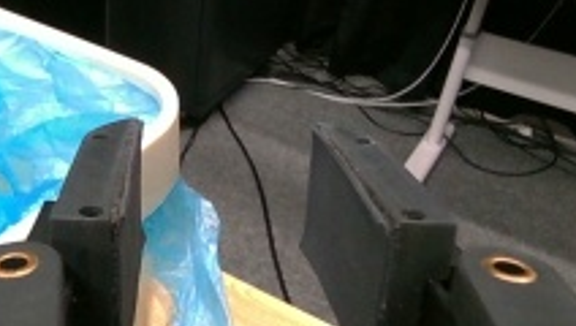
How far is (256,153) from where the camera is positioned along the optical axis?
5.852 feet

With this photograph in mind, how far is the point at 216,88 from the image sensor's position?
5.908 feet

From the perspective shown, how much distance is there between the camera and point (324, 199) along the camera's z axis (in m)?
0.10

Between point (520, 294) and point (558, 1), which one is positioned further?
point (558, 1)

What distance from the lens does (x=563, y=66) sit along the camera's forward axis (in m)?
1.70

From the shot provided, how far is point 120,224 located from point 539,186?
1.92 metres

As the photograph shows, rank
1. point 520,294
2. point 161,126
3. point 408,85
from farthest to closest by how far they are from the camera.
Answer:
point 408,85, point 161,126, point 520,294

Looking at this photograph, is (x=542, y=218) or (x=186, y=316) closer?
(x=186, y=316)

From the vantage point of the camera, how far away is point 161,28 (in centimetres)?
162.9

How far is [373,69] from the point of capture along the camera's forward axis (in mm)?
2185

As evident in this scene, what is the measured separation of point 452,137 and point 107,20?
1.15 meters

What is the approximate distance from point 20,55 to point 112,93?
0.06 metres

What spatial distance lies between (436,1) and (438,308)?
1999 millimetres

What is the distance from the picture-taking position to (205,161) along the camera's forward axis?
5.625 ft

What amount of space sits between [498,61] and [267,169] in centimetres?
70.4

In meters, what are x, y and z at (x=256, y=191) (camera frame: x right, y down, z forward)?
(-0.091, 0.078, 1.645)

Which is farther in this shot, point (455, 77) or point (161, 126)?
point (455, 77)

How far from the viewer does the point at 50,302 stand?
0.195 feet

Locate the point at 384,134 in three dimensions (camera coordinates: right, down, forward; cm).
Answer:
(29.3, -9.3, 195.4)

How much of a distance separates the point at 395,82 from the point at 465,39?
0.44 m

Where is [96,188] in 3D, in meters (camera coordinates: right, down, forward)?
(-0.026, 0.004, 0.077)

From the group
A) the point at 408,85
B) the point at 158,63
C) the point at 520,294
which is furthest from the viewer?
the point at 408,85

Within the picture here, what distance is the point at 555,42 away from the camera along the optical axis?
6.097 feet
